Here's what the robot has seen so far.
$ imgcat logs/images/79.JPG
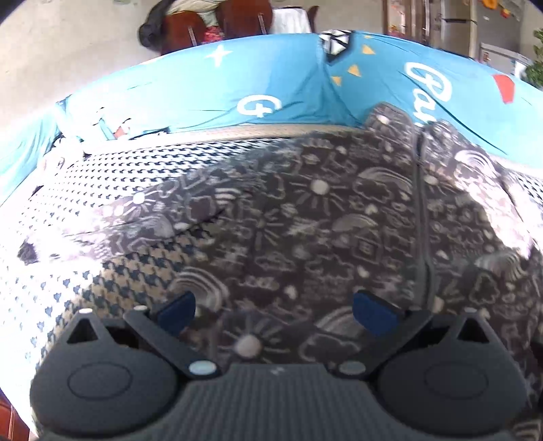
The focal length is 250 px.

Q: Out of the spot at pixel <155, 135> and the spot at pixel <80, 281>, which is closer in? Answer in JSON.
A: {"result": "spot at pixel <80, 281>"}
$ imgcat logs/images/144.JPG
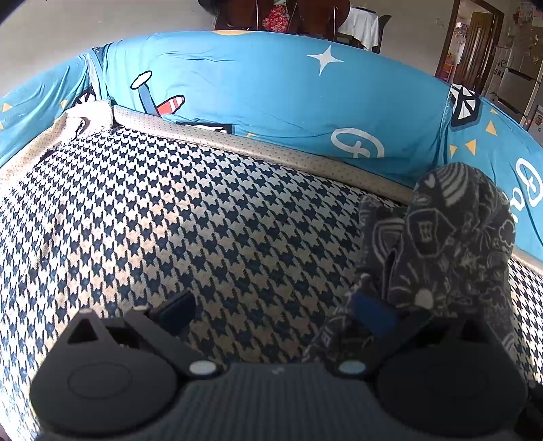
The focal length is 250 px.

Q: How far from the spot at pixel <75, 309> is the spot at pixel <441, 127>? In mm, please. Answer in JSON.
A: {"result_mm": 478}
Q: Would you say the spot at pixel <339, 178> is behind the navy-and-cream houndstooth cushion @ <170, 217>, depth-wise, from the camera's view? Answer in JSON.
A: {"result": true}
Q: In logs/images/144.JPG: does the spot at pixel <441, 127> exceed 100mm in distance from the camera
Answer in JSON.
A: {"result": true}
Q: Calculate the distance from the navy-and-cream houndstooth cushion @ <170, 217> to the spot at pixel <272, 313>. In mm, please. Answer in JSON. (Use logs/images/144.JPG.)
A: {"result_mm": 156}
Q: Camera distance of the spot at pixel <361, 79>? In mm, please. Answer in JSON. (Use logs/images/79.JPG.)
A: {"result_mm": 333}
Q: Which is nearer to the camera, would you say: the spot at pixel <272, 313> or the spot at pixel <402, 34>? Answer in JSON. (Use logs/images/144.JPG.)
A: {"result": "spot at pixel <272, 313>"}
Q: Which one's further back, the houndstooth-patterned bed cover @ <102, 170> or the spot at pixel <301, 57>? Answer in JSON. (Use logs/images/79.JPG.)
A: {"result": "houndstooth-patterned bed cover @ <102, 170>"}
